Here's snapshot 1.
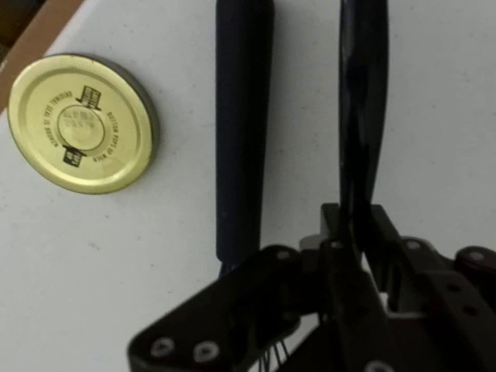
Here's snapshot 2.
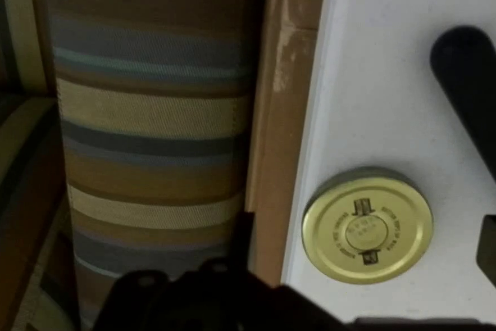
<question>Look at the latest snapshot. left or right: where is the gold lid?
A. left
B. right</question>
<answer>B.</answer>
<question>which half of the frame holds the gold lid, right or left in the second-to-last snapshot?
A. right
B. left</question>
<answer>B.</answer>
